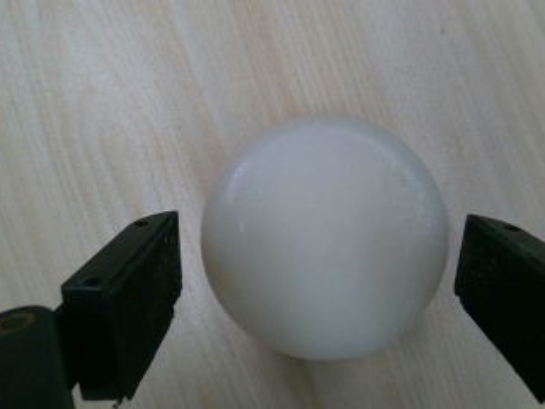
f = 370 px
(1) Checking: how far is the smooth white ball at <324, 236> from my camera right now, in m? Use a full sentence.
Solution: The camera depth at the smooth white ball at <324, 236> is 0.091 m.
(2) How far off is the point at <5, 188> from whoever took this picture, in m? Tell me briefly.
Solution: The depth of the point at <5, 188> is 0.133 m.
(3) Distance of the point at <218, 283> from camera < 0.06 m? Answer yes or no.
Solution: no
